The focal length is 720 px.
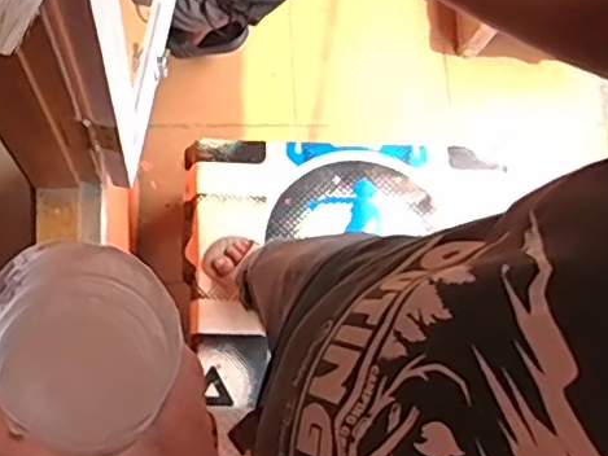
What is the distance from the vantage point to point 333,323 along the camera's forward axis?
1.298ft

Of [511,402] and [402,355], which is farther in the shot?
[402,355]

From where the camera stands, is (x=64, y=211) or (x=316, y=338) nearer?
(x=316, y=338)

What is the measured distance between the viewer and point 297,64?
71.30 inches

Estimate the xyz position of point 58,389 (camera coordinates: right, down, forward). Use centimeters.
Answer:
(-12.3, 8.2, 34.7)

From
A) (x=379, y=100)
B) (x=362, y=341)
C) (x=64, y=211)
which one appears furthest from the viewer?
(x=379, y=100)

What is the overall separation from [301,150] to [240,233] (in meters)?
0.201

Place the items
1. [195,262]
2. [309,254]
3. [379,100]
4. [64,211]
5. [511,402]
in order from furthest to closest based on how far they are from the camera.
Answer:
[379,100] → [195,262] → [64,211] → [309,254] → [511,402]

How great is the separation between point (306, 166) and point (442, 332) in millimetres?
1080

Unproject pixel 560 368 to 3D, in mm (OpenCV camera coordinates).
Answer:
(84, 47, 254)

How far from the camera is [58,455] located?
11.02 inches

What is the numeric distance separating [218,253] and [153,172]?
493mm

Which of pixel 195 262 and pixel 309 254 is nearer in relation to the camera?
pixel 309 254

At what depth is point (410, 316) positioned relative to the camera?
0.333m

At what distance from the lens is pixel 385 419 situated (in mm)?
317

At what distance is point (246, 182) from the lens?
53.07 inches

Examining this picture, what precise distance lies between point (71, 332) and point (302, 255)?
38.6cm

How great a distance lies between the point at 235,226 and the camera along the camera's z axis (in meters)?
1.330

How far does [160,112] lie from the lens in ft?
5.735

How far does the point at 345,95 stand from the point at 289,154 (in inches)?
20.05

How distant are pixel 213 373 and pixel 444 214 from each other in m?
0.524

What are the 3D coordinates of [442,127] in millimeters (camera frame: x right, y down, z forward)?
(333, -245, 1857)

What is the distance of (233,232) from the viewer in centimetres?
133.2
